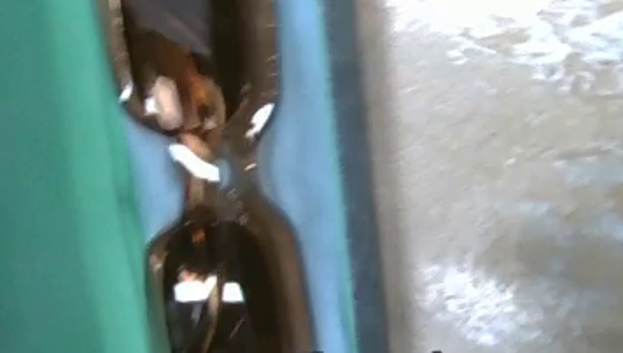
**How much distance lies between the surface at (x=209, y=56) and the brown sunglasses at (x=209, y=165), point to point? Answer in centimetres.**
2.6 cm

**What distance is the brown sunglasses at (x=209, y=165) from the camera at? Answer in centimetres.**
19.6 cm

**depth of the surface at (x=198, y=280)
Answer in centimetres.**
19.7 cm

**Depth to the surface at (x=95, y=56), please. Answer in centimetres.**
20.6 cm

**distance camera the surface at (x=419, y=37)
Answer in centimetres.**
18.7 cm

